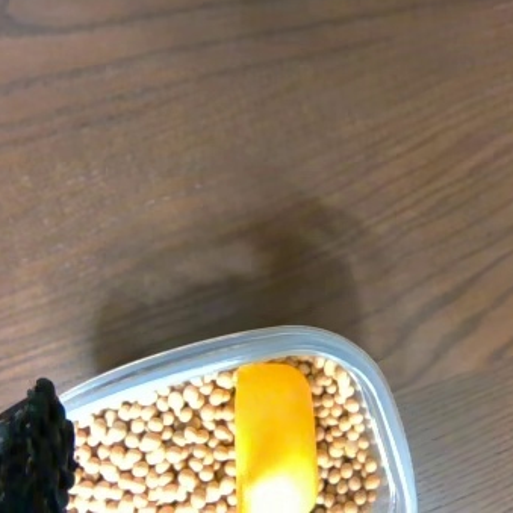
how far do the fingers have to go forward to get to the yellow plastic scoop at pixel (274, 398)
Roughly 8.0 centimeters.
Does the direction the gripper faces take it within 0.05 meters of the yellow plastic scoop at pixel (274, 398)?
no
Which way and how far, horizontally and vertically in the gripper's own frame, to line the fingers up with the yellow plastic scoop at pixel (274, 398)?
0.9 centimeters left / 6.8 centimeters down.
